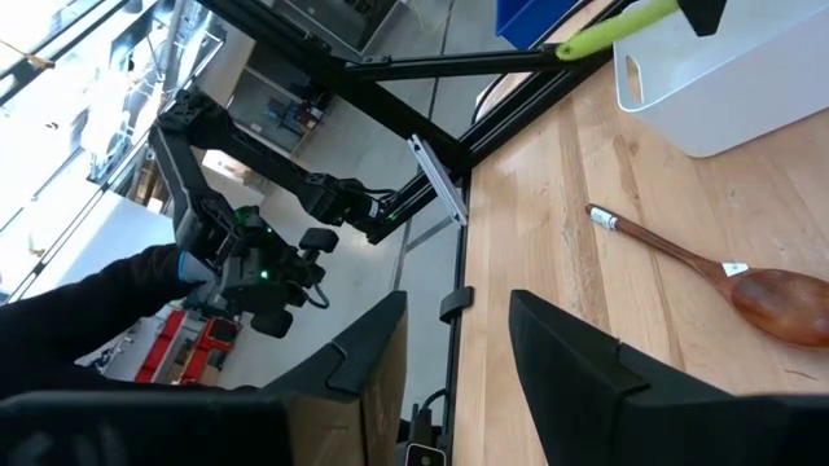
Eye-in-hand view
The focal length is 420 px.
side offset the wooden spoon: Right: 19.6 cm
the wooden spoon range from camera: 23.8 cm
